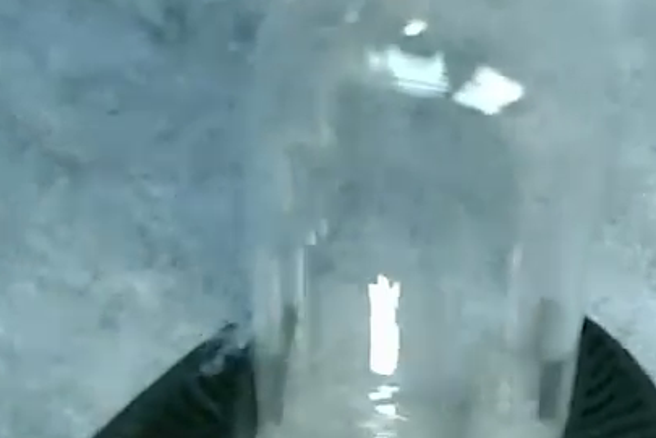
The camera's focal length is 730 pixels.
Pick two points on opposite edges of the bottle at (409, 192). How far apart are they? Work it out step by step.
Physical span ≈ 5.3 cm
Edge pixels: (250, 189), (599, 197)
Span in pixels = sqrt((599 - 250)^2 + (197 - 189)^2) = 349 px
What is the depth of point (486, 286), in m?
0.109
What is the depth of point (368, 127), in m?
0.100
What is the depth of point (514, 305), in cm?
11.0
